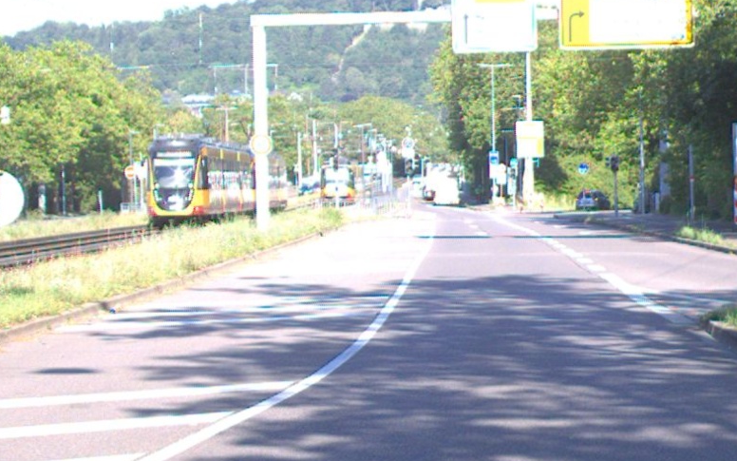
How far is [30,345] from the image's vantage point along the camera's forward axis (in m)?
31.2

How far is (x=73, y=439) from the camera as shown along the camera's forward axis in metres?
19.9

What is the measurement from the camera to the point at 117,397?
942 inches

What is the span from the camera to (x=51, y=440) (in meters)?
20.0

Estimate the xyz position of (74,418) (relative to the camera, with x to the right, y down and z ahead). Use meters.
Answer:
(-1.94, 1.24, 21.66)

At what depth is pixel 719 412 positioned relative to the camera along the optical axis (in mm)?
22279

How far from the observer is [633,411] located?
73.6ft

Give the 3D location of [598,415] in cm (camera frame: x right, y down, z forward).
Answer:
(156, 124, 2198)

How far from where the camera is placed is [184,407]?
22799 mm

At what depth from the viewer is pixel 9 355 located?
2832 centimetres

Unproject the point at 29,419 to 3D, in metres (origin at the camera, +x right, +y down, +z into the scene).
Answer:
(-2.22, 1.24, 21.59)

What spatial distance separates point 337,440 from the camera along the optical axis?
65.3 feet
